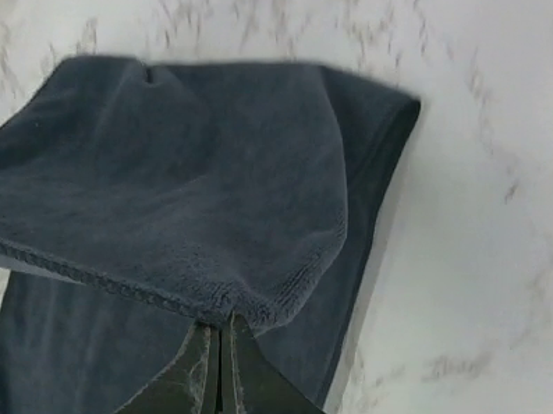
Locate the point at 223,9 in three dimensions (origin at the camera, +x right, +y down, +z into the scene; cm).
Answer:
(-4.1, -15.2, 42.9)

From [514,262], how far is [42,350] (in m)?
0.340

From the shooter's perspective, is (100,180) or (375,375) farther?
(100,180)

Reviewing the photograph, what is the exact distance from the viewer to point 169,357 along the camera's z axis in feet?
1.219

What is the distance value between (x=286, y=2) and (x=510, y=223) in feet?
0.726

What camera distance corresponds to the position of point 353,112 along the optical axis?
360 mm

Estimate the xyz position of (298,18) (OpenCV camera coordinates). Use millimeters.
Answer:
(15, -134, 404)

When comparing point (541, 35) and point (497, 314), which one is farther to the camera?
point (541, 35)

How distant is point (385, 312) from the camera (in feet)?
1.103

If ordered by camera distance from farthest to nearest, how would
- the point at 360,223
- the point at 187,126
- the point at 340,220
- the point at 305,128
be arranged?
the point at 187,126, the point at 305,128, the point at 360,223, the point at 340,220

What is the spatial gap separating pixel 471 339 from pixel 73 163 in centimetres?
29.5

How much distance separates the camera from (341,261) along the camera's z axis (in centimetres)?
34.0

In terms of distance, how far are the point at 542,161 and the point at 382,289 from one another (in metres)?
0.117

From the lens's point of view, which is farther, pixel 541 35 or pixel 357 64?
pixel 357 64

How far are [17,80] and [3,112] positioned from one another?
0.106 feet

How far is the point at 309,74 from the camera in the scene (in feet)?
1.252

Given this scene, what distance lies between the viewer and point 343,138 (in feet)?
1.160

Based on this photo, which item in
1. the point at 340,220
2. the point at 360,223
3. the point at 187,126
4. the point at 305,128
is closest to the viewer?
the point at 340,220

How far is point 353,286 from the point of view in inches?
13.34

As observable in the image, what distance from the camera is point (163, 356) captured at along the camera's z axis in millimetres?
373

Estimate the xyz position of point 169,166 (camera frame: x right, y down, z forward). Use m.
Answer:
(-0.075, -0.028, 0.381)

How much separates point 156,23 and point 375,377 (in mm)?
321

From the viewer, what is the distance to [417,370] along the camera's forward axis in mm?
323
